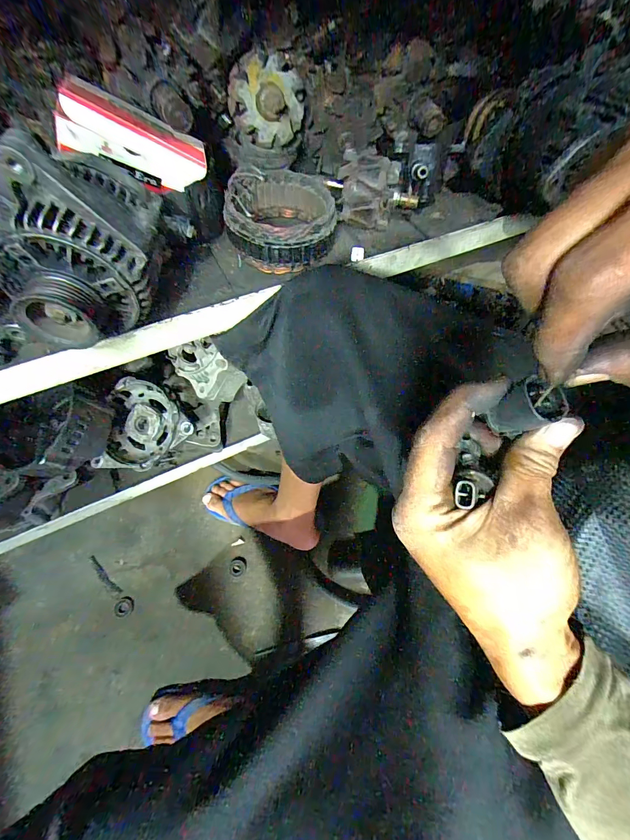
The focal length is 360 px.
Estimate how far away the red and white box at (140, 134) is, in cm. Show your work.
Endpoints: (56, 105), (206, 177)
Actual span ≈ 16.6 cm
Apparent span = √((206 - 56)² + (177 - 105)²) = 166 px
Distance = focal length × actual span / apparent span = 360 × 16.6 / 166 = 36.0 cm
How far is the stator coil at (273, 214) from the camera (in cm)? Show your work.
Endpoints: (223, 221), (338, 221)
Actual span ≈ 13.8 cm
Apparent span = 338 - 223 = 115 px
Distance = focal length × actual span / apparent span = 360 × 13.8 / 115 = 43.2 cm
